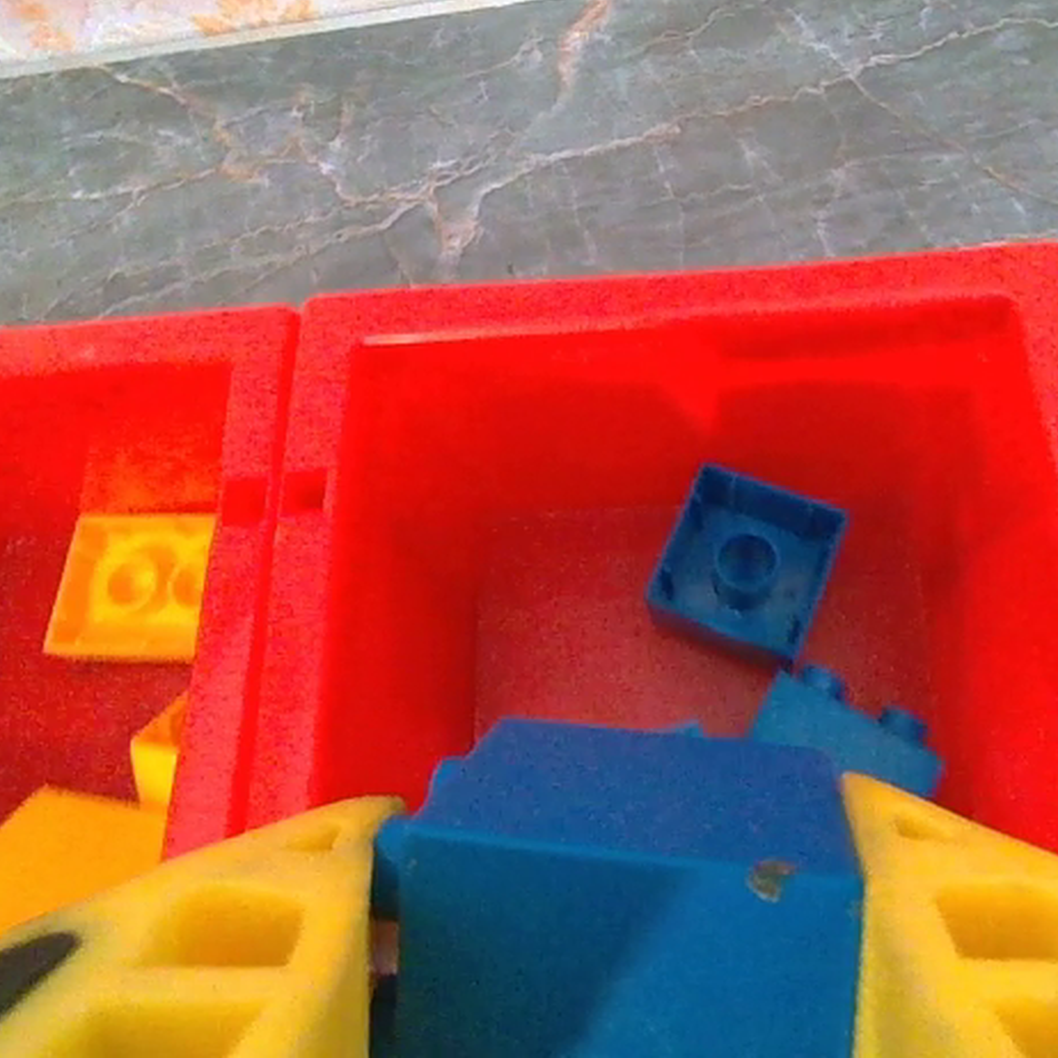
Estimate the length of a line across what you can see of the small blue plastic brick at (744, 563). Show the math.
True size ≈ 3.3 cm
Edges: (717, 642), (772, 487)
Apparent size = √((772 - 717)² + (642 - 487)²) = 164 px
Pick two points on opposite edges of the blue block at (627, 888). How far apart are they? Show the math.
True size ≈ 3.5 cm
Edges: (401, 888), (862, 888)
Apparent size = 862 - 401 = 461 px
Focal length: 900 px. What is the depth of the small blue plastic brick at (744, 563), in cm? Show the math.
Distance = focal length × true size / apparent size = 900 × 3.3 / 164 = 18.1 cm
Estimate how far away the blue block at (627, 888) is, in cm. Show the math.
Distance = focal length × true size / apparent size = 900 × 3.5 / 461 = 6.8 cm
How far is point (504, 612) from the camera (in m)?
0.200
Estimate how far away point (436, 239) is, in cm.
24.5
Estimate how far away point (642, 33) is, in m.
0.264
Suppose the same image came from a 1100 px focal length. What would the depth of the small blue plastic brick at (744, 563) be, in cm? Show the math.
Distance = focal length × true size / apparent size = 1100 × 3.3 / 164 = 22.1 cm
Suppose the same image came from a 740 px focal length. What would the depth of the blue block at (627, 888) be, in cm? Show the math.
Distance = focal length × true size / apparent size = 740 × 3.5 / 461 = 5.6 cm
